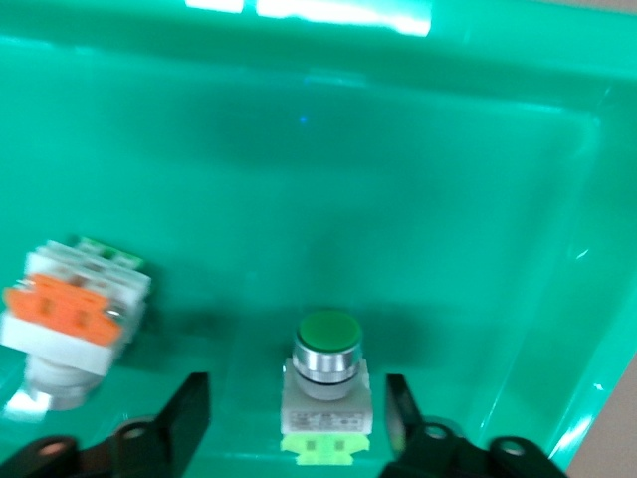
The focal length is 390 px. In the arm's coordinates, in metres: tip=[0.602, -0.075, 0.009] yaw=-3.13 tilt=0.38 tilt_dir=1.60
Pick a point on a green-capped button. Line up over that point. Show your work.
Green-capped button: at (325, 386)
Where the gripper would land: (297, 389)
Offset right in the picture ~ 0.012 m
Offset up in the picture ~ 0.016 m
Picture right, in the arm's axes = (cos(yaw), sin(yaw)) = (cos(-3.13), sin(-3.13)) = (-1.000, -0.012)
Picture up, in the arm's axes = (-sin(yaw), cos(yaw)) = (0.012, -1.000)
Move = offset right * picture right + offset up * picture up = 0.012 * (-1.000, -0.012) + 0.016 * (0.012, -1.000) = (-0.012, -0.016) m
Goal = tip + move = (0.602, -0.075) + (-0.012, -0.016) = (0.590, -0.091) m
Distance to move = sqrt((-0.012)**2 + (-0.016)**2) = 0.02000 m
Lined up already (within 0.02 m)? 0.02000 >= 0.02, so no
